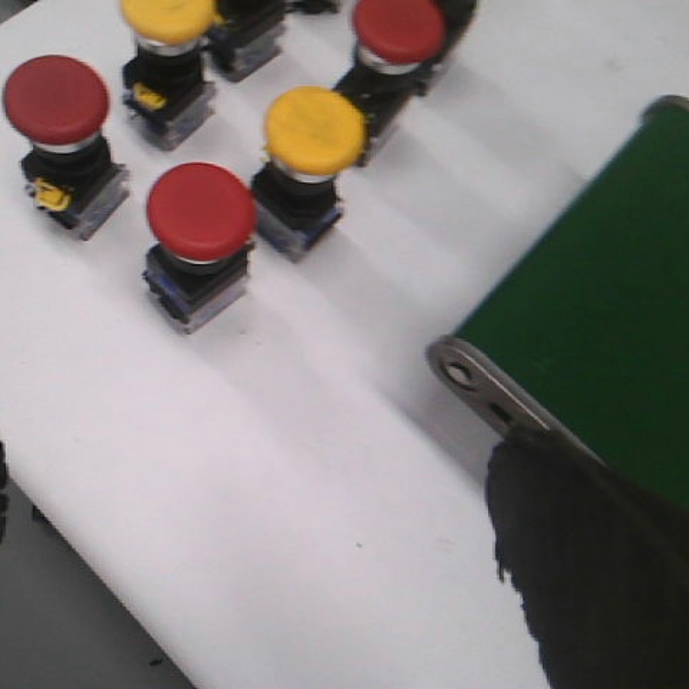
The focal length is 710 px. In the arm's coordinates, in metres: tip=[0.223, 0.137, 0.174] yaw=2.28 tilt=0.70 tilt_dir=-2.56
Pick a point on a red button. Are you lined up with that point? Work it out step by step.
Red button: at (55, 96)
Going straight down, the gripper lands at: (185, 542)
Gap right in the image ~ -0.060 m
Gap up in the image ~ 0.150 m
Image right, in the arm's axes = (cos(yaw), sin(yaw)) = (cos(2.28), sin(2.28)) = (-0.651, 0.759)
Image up, in the arm's axes = (-sin(yaw), cos(yaw)) = (-0.759, -0.651)
Move = gap right * image right + gap up * image up = -0.060 * (-0.651, 0.759) + 0.150 * (-0.759, -0.651) = (-0.075, -0.143) m
Target = tip + move = (0.223, 0.137) + (-0.075, -0.143) = (0.148, -0.006) m
Distance to move = sqrt((-0.075)**2 + (-0.143)**2) = 0.161 m
Lined up (within 0.02 m)? 0.161 >= 0.02, so no
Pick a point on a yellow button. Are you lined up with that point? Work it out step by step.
Yellow button: at (313, 128)
Going straight down, the gripper lands at: (185, 542)
Gap right in the image ~ 0.034 m
Gap up in the image ~ 0.146 m
Image right, in the arm's axes = (cos(yaw), sin(yaw)) = (cos(2.28), sin(2.28)) = (-0.651, 0.759)
Image up, in the arm's axes = (-sin(yaw), cos(yaw)) = (-0.759, -0.651)
Move = gap right * image right + gap up * image up = 0.034 * (-0.651, 0.759) + 0.146 * (-0.759, -0.651) = (-0.133, -0.069) m
Target = tip + move = (0.223, 0.137) + (-0.133, -0.069) = (0.090, 0.068) m
Distance to move = sqrt((-0.133)**2 + (-0.069)**2) = 0.150 m
Lined up (within 0.02 m)? 0.150 >= 0.02, so no
